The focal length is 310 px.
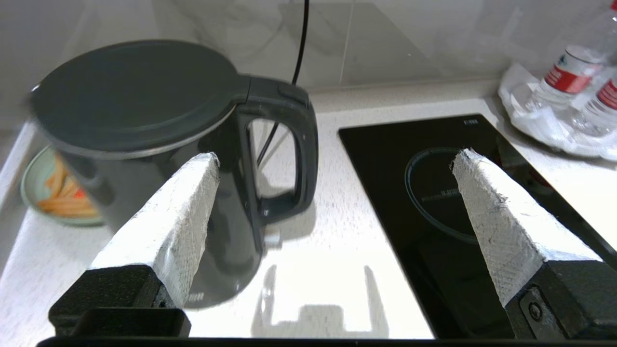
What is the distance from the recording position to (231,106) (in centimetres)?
20.8

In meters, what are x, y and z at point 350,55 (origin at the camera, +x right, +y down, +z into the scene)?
(0.071, -0.212, 0.539)

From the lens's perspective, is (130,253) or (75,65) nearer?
(130,253)

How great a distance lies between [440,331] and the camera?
0.347 metres

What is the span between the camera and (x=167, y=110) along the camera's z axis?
19.3 cm

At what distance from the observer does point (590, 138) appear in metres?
0.559

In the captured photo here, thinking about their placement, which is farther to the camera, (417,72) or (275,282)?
(417,72)

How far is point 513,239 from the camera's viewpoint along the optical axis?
0.083 metres

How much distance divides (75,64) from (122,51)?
3.3cm

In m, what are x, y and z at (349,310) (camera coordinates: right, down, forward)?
(0.046, 0.151, 0.358)

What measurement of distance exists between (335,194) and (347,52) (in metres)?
0.249

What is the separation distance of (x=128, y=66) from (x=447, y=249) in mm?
408

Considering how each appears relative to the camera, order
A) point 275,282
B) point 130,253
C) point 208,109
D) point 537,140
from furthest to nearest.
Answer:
point 537,140 > point 275,282 > point 208,109 > point 130,253

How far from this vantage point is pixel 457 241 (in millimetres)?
426

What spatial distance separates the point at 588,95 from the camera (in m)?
0.560

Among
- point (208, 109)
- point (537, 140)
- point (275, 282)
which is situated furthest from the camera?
point (537, 140)

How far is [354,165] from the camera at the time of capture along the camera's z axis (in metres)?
0.507

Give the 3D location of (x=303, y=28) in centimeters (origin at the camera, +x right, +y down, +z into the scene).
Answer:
(-0.8, -21.1, 43.9)

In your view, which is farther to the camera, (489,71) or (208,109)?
(489,71)

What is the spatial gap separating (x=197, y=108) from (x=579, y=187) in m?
0.618

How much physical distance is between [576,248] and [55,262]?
47.5 cm

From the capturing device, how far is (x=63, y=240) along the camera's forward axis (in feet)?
1.270

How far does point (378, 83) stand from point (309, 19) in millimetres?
189
